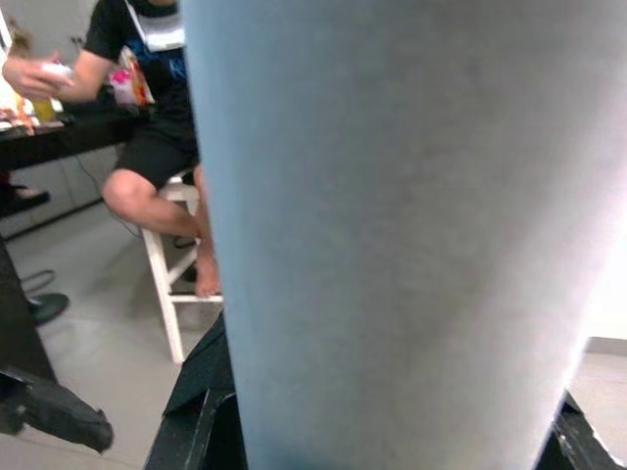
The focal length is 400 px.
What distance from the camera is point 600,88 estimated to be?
45 mm

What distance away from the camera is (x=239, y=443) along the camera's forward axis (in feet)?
0.24

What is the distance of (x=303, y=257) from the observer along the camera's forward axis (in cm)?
5.7

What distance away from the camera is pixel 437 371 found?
5.7 centimetres

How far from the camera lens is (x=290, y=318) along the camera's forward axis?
60 millimetres

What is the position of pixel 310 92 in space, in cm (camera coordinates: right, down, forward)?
(-0.1, -1.7, 4.9)

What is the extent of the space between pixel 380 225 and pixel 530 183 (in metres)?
0.02

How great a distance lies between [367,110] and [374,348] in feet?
0.11

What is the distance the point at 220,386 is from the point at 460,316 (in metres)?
0.04

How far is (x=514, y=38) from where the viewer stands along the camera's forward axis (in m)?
0.04

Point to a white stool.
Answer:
(159, 266)

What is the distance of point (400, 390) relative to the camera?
0.192ft

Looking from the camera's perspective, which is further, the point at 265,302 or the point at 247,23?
the point at 265,302

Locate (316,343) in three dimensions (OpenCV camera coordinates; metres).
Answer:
(0.000, 0.016, 0.059)

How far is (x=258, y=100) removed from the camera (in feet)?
0.15
